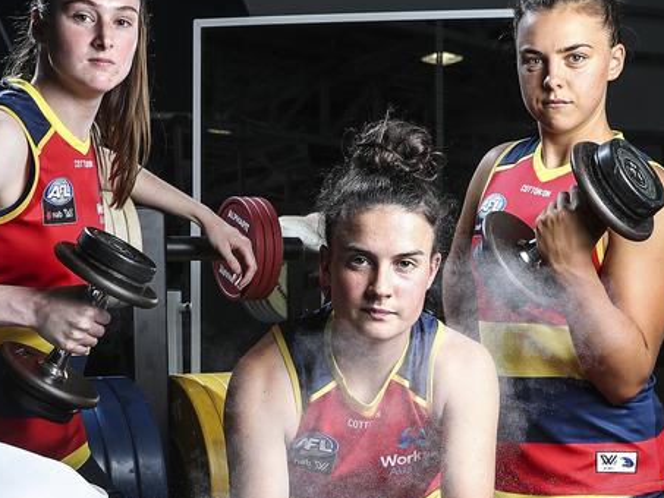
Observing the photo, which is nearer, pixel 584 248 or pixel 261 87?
pixel 584 248

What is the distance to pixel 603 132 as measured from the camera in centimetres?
85

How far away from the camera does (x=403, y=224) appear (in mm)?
791

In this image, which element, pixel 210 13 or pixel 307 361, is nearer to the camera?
pixel 307 361

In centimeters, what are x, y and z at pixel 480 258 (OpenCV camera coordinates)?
(12, 1, 84)

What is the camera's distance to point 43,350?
0.82m

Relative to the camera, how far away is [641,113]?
2.77m

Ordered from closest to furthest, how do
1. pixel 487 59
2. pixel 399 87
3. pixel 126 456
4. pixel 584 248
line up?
pixel 584 248 → pixel 126 456 → pixel 399 87 → pixel 487 59

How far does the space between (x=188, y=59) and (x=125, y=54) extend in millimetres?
2502

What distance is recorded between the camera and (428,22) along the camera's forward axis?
2928 mm

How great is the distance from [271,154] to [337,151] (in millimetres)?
1060

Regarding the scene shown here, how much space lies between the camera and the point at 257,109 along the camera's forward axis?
2910 millimetres

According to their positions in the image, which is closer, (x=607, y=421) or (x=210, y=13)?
(x=607, y=421)

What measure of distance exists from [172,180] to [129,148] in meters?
2.26

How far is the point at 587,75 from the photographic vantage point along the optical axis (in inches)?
32.3

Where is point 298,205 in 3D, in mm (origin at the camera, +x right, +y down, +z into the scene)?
(-42, -54, 1258)

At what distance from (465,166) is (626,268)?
0.52 meters

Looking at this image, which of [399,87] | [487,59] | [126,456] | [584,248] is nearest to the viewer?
[584,248]

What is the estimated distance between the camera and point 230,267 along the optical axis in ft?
3.43

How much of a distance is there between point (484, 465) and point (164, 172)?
241 centimetres

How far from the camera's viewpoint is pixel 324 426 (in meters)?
0.82

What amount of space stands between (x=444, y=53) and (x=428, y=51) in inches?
7.7

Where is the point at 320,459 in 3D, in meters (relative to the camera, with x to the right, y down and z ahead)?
(-0.01, 0.17, 0.82)
